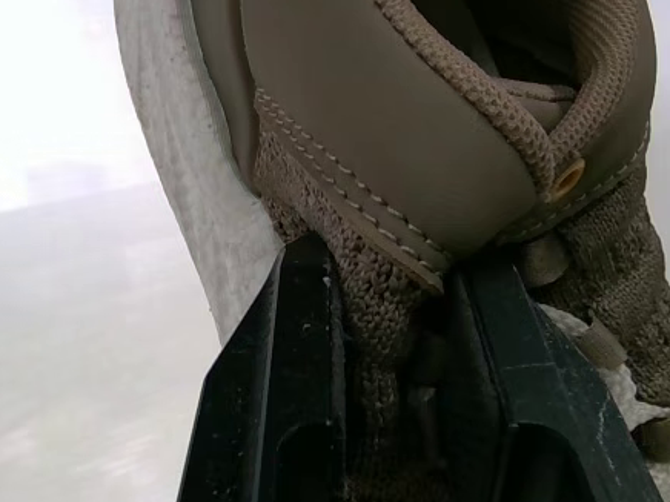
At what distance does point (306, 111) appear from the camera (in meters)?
0.079

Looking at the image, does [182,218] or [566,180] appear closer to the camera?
[566,180]

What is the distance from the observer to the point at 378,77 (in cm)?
7.1

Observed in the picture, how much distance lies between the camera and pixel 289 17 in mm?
81

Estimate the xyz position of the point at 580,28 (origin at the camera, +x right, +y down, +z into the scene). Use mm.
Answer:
(36, -33, 87)

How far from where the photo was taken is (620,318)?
89 millimetres

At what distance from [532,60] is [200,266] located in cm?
7.2

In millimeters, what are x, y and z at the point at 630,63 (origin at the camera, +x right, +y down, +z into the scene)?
(40, -26, 81)

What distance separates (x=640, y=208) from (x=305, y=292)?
5.2 centimetres

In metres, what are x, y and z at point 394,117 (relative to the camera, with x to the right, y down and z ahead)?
(0.007, -0.016, 0.071)

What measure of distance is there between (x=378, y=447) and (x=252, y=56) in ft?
0.189

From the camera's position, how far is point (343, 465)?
0.065 metres

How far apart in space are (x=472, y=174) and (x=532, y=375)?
0.023 metres

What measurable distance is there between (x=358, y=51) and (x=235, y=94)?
31 mm

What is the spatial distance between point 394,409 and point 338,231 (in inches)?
0.94

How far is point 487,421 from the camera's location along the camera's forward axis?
64mm

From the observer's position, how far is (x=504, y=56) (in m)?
0.103

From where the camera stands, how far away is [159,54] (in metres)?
0.119

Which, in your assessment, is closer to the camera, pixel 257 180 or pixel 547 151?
pixel 547 151

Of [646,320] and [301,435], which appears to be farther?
[646,320]

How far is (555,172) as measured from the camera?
7.3cm
